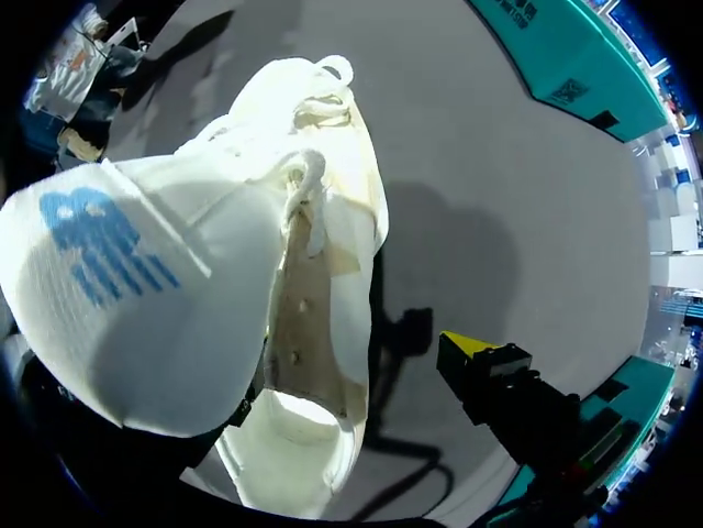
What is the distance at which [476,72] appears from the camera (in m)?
0.165

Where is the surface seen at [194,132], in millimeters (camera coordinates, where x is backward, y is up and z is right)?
(-169, 121, -162)

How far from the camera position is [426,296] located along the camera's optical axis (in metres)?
0.163

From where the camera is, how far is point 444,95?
6.51 inches

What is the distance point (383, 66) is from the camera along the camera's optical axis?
0.167 m

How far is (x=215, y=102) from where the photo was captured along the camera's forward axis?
169 mm

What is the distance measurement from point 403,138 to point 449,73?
4.06 inches

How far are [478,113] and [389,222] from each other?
0.138 metres

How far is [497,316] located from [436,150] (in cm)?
14.3

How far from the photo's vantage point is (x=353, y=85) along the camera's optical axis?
0.548ft

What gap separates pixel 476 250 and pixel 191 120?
298 mm

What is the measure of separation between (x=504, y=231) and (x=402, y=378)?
0.144 m

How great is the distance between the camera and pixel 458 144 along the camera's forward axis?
6.47 inches

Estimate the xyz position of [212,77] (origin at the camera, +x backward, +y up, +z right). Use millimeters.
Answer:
(-170, 201, -164)

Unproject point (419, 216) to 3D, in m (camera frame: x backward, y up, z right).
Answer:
(-0.164, 0.027, 0.045)

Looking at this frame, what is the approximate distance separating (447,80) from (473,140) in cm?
7.0

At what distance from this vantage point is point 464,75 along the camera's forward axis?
0.542ft

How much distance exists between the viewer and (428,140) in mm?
165
